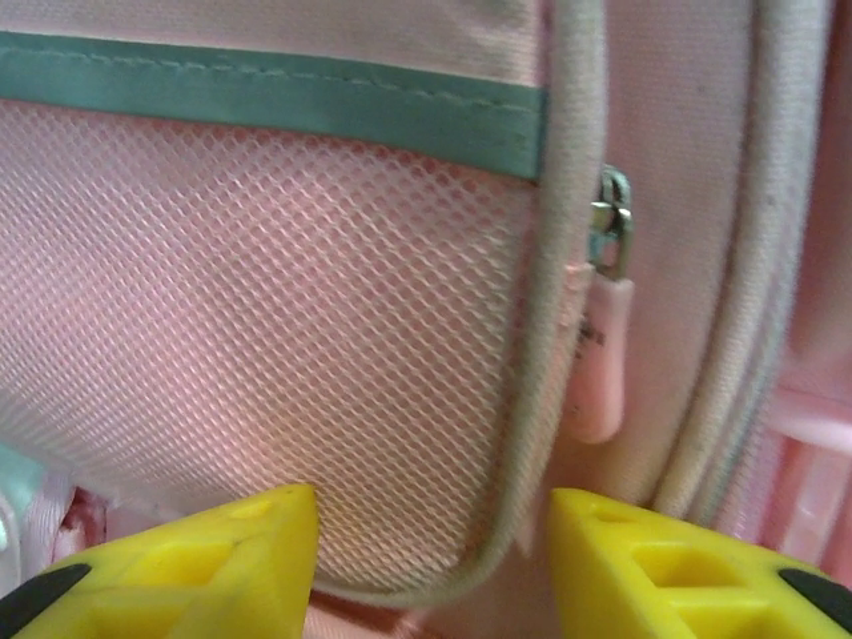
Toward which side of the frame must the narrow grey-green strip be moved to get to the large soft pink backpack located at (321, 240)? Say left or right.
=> Left.
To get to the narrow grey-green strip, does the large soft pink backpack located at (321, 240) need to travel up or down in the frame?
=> Up.
